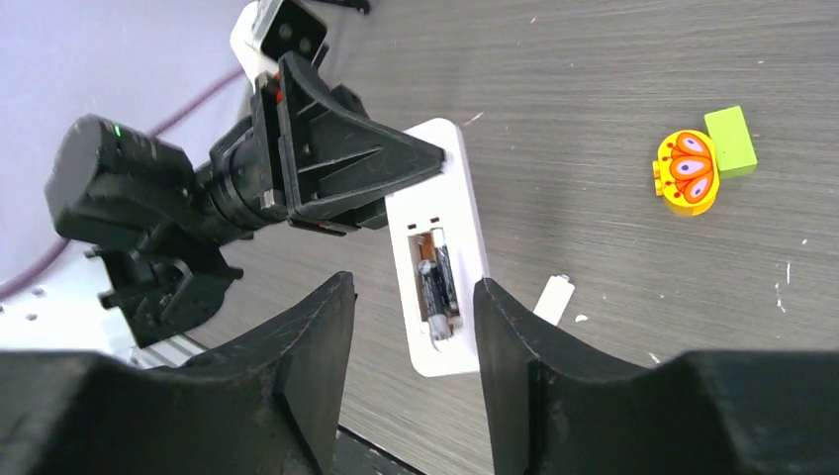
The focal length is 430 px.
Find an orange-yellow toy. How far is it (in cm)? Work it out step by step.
Position in the image: (686, 173)
Edges: (680, 130), (690, 215)
Apparent size = sqrt((690 - 680)**2 + (215 - 130)**2) = 86 px
Physical size ~ 6.8 cm
Distance from the camera = focal length * physical size / apparent size = 430 * 6.8 / 86 = 34.0 cm
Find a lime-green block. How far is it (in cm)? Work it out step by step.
Position in the image: (729, 134)
Edges: (723, 110), (740, 175)
Apparent size = sqrt((740 - 723)**2 + (175 - 110)**2) = 67 px
Physical size ~ 5.3 cm
Distance from the camera = focal length * physical size / apparent size = 430 * 5.3 / 67 = 34.0 cm
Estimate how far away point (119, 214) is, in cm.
25.4
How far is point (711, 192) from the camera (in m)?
0.32
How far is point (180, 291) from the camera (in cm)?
29.4
